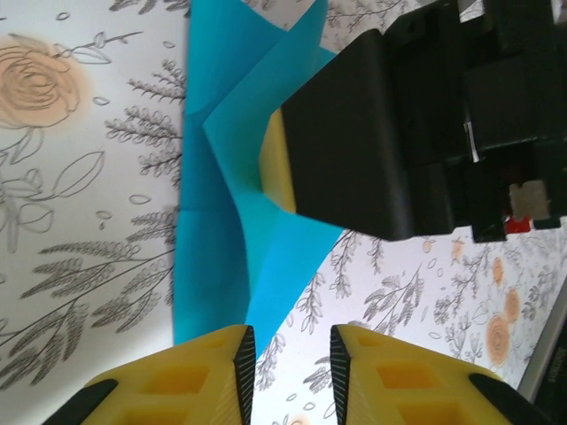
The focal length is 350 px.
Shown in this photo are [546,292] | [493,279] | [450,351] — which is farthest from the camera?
[546,292]

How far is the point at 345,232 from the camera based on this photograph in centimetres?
18.7

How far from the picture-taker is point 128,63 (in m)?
0.128

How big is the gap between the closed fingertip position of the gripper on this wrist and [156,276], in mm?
60

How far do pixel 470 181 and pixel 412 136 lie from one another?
21 millimetres

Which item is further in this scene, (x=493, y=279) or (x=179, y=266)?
(x=493, y=279)

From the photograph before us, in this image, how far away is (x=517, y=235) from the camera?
32.1cm

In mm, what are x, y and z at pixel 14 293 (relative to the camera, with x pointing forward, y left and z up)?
(102, 81, -24)

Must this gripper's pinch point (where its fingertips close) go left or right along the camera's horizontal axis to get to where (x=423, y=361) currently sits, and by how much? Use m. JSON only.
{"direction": "right", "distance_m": 0.025}

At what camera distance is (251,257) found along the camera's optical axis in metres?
0.150

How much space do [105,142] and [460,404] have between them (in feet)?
0.414

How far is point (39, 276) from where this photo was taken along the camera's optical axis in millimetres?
106

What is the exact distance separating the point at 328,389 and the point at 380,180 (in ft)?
0.396

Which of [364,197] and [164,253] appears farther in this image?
[164,253]

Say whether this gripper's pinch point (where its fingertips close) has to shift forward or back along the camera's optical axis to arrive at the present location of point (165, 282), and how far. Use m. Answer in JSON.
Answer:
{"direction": "forward", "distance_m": 0.035}

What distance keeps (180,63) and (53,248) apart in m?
0.085

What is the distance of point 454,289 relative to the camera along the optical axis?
0.808 feet

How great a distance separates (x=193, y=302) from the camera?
0.436 ft

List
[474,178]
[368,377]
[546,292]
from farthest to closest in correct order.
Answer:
1. [546,292]
2. [474,178]
3. [368,377]

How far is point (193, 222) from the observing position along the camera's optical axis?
0.447 ft

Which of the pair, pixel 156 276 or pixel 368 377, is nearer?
pixel 368 377

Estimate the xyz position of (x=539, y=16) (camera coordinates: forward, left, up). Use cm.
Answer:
(7.2, -5.4, 4.2)

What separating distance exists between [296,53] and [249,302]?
120 mm

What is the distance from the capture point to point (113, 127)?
123 mm

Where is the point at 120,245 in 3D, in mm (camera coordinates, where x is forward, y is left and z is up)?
(120, 58, -11)

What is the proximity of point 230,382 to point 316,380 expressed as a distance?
0.378 feet

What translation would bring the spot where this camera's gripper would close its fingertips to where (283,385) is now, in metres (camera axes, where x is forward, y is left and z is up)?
(0.060, 0.003, -0.043)
